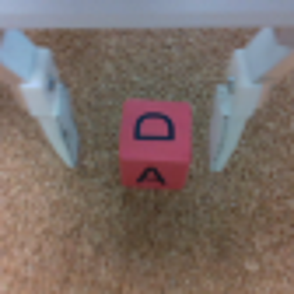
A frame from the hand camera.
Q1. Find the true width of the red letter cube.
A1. Approximately 34 mm.

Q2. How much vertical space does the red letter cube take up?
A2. Approximately 37 mm.

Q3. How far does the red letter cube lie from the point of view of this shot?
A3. Approximately 178 mm.

